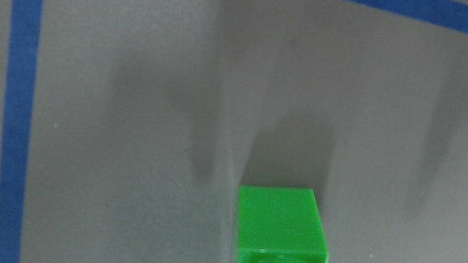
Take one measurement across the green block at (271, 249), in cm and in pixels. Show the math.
Real span ≈ 3.0 cm
Edge pixels: (238, 248), (327, 253)
Span in the image = √((327 - 238)² + (253 - 248)²) = 89 px
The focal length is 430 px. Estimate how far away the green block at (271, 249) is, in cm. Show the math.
Distance from the camera = focal length × real span / span in the image = 430 × 3.0 / 89 = 14.5 cm
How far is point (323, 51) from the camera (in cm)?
15.9
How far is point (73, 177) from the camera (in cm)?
17.1
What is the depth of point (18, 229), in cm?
17.8
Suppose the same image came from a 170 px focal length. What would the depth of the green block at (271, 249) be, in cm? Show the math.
Distance from the camera = focal length × real span / span in the image = 170 × 3.0 / 89 = 5.7 cm
